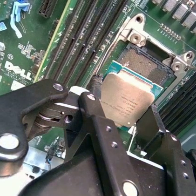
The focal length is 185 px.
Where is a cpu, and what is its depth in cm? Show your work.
Position in the image: (127, 98)
Endpoints: (101, 85), (146, 110)
Span in pixels = sqrt((146 - 101)^2 + (110 - 85)^2) = 51 px
Actual span ≈ 4.1 cm
Depth = focal length * actual span / span in pixels = 185 * 4.1 / 51 = 14.9 cm
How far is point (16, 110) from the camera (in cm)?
7.3
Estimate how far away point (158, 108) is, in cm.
19.7
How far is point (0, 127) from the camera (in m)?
0.062
